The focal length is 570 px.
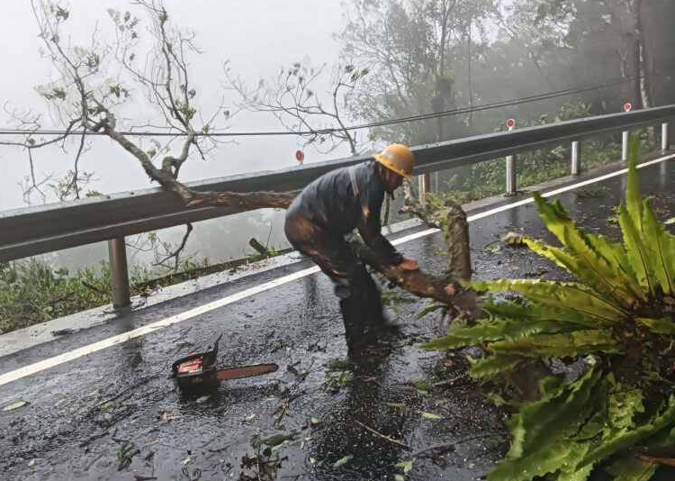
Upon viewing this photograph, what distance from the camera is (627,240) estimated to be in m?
2.59

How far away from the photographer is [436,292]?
3.49 m

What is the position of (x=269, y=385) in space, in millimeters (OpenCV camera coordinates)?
(-416, 885, 3479)

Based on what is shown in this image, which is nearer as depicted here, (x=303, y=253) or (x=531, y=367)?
(x=531, y=367)

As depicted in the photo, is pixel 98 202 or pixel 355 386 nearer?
pixel 355 386

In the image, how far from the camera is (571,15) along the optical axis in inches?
1164

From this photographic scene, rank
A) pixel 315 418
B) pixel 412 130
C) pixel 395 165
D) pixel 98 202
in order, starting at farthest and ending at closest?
pixel 412 130 → pixel 98 202 → pixel 395 165 → pixel 315 418

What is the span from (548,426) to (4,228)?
4.01 meters

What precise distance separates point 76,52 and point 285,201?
262 inches

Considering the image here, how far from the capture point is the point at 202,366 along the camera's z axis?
11.4ft

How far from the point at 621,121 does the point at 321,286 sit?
29.9 ft

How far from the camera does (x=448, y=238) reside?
12.5 ft

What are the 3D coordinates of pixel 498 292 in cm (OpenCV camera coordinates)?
(129, 41, 457)

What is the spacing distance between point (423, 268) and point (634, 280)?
3.13 m

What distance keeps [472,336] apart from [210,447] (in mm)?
1403

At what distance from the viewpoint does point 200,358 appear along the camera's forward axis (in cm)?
356

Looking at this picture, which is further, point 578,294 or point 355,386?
point 355,386

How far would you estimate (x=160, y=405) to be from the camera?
330cm

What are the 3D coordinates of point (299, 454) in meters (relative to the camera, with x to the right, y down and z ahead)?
(-0.18, 1.02, 2.71)

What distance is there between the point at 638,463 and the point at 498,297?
2.21 m

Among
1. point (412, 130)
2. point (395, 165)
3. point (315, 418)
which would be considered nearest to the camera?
point (315, 418)

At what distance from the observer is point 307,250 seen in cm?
401

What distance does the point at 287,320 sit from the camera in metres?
4.58
